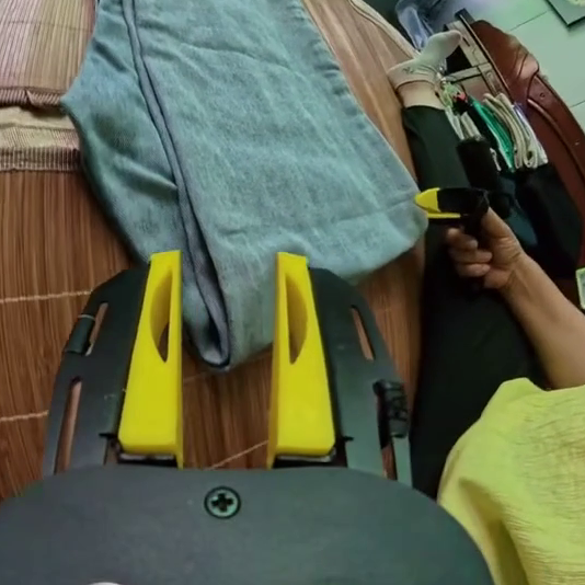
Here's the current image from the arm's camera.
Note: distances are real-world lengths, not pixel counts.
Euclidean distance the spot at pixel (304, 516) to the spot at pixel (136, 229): 16.0 cm
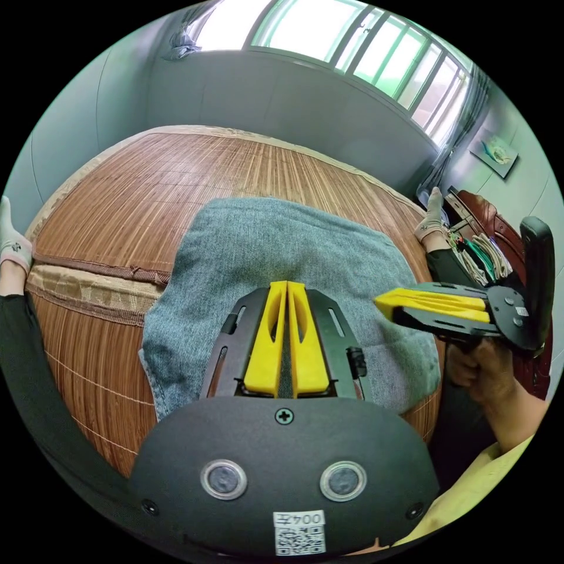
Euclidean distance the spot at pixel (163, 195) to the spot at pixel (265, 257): 24.8 cm
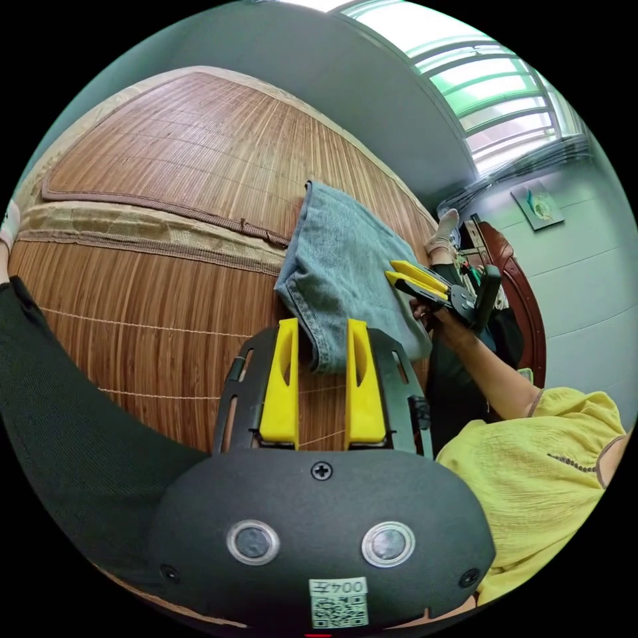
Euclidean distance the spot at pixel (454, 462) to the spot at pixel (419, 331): 27.0 cm
